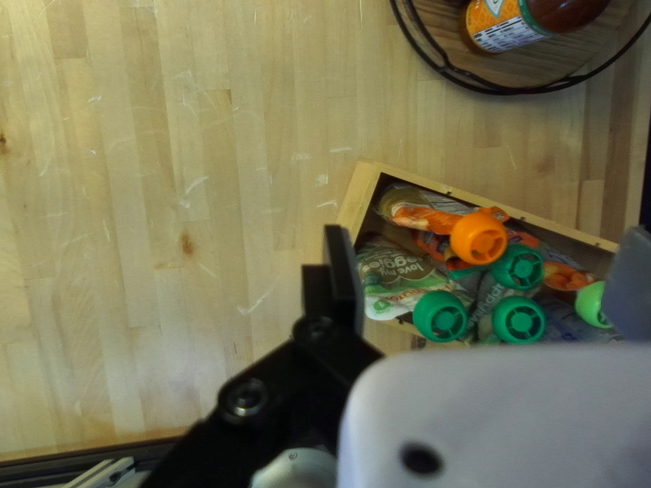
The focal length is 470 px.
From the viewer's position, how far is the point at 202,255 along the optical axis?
43.3cm

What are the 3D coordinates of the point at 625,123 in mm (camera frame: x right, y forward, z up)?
(294, 490, 119)

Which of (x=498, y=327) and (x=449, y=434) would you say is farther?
(x=498, y=327)

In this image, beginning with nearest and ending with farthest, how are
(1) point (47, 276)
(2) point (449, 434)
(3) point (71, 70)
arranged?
1. (2) point (449, 434)
2. (3) point (71, 70)
3. (1) point (47, 276)

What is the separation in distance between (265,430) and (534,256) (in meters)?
0.27

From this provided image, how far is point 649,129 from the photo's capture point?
0.50 metres

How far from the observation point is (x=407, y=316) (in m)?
0.32

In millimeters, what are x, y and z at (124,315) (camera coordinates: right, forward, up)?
(-188, 431, -67)

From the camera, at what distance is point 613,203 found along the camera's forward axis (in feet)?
1.67

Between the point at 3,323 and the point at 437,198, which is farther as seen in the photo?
the point at 3,323

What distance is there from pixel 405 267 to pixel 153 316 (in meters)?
0.24

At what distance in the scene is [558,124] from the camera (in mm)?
476

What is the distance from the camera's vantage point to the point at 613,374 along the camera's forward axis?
8.8 centimetres

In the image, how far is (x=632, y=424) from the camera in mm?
75

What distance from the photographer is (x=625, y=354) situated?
0.09 meters

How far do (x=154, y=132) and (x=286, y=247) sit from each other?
0.16 metres

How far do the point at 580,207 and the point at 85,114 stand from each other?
0.48m

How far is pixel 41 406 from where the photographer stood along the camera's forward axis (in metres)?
0.43

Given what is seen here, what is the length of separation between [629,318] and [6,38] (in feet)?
1.46

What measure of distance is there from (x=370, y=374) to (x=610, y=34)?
497 mm

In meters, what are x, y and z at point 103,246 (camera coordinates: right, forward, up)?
(-0.200, 0.412, -0.003)

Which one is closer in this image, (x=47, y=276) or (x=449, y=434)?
(x=449, y=434)

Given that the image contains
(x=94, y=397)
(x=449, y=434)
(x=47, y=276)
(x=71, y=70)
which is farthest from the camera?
(x=94, y=397)
